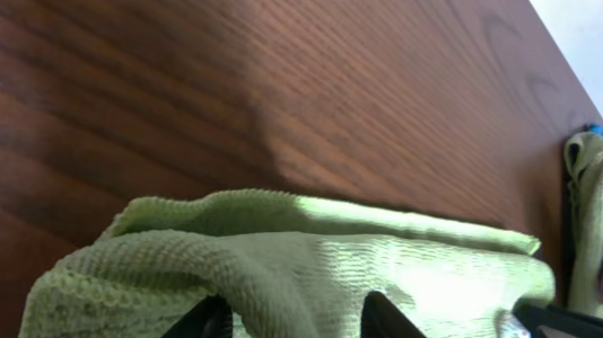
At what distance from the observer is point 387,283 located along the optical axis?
0.163m

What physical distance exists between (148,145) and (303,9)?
0.328ft

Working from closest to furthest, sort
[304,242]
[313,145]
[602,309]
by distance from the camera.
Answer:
[304,242] → [313,145] → [602,309]

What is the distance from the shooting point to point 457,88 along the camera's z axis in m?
0.269

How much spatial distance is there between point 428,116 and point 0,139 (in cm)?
21.5

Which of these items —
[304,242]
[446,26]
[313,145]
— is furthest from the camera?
[446,26]

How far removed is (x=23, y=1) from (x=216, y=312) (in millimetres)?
99

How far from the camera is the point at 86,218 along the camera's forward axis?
0.336ft

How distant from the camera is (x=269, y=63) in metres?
0.154

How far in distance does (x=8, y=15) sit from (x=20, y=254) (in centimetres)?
6.4

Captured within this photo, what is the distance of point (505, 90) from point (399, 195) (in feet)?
0.658

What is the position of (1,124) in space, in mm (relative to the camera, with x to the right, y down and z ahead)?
(-77, -12, 92)

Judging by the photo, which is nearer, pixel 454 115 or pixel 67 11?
pixel 67 11

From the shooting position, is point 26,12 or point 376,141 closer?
point 26,12

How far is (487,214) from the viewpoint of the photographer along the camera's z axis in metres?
0.277

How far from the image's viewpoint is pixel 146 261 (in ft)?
0.293

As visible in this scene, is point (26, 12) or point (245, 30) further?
point (245, 30)

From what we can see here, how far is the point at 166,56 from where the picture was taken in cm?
12.5

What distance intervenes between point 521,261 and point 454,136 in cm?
9.4

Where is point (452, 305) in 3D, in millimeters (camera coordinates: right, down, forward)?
(84, 76, 202)

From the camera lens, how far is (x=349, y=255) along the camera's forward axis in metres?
0.148

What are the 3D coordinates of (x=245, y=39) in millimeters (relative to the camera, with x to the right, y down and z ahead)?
(-22, -52, 148)

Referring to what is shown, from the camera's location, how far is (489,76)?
1.027 feet
